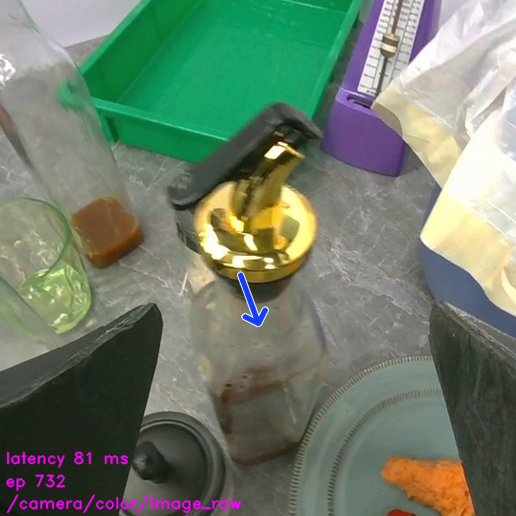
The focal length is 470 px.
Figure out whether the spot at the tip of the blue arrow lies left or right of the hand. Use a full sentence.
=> To grasp the spot at the tip of the blue arrow, the jaws have to slide left.
